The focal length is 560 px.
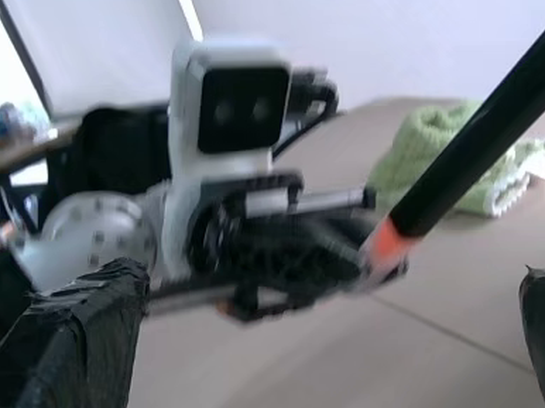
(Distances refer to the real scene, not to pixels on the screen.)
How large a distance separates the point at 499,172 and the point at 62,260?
0.35 meters

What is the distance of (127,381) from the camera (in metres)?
0.09

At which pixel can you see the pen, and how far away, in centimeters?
[520,88], 12.5 centimeters

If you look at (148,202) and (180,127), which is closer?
(180,127)

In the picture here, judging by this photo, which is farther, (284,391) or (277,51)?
(284,391)

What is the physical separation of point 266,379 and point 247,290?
183mm

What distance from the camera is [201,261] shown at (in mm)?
227

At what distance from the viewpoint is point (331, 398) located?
1.105ft

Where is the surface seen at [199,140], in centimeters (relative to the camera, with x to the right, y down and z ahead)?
(-2.9, -2.6, 22.8)

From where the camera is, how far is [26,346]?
0.07 metres

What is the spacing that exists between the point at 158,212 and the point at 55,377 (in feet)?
0.71

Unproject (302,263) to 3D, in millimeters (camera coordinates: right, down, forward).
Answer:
(11, 21, 200)

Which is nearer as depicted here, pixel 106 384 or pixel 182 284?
pixel 106 384

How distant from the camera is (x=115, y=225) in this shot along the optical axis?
27.8cm

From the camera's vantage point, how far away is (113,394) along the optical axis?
8.1 cm

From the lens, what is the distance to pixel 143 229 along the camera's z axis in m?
0.28

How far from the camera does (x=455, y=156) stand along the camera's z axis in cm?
14.1

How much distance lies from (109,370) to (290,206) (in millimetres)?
157
